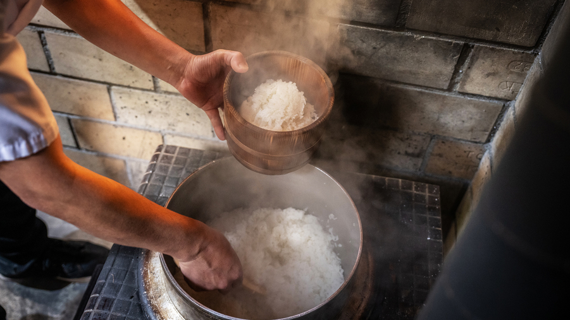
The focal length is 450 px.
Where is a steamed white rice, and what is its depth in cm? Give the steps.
Pixel: (278, 107)
Edges: (241, 103), (315, 112)
Span in the image = √((315 - 241)² + (112 - 103)²) = 75 px
True span ≈ 11.5 cm
Depth = focal length × true span / span in the image = 450 × 11.5 / 75 = 69.0 cm
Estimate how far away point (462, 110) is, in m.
0.94
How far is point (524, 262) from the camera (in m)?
0.38
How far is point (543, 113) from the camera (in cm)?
35.8
